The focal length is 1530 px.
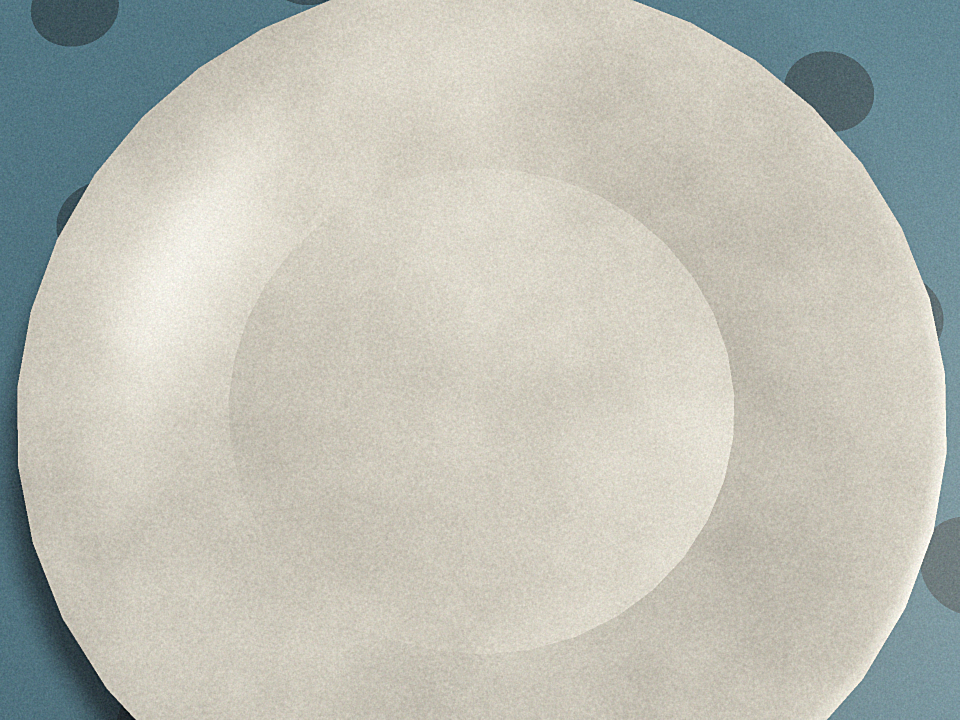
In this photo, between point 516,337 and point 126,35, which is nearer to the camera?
point 516,337

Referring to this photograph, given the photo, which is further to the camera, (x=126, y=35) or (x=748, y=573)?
(x=126, y=35)

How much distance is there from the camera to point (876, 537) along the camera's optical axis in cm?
29.1

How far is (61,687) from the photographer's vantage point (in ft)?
0.978

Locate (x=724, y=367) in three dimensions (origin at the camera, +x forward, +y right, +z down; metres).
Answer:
(0.313, 0.050, 0.002)

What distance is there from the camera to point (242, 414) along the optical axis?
31.1 cm

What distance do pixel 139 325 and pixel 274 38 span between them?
6.8 centimetres

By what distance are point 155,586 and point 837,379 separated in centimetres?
14.0

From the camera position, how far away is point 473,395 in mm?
312

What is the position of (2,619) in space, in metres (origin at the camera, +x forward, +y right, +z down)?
(0.302, -0.095, 0.051)

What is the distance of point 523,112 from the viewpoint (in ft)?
1.069

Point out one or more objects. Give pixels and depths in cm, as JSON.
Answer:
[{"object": "plate", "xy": [481, 381], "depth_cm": 31.3}]

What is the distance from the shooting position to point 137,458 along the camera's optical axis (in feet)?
0.987

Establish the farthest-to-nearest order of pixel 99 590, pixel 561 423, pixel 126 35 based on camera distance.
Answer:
pixel 126 35 > pixel 561 423 > pixel 99 590

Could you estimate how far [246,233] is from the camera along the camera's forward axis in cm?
31.9

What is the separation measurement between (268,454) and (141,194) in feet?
0.197

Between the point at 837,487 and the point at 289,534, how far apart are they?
10.8 centimetres

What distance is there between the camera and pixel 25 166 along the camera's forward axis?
33.3cm
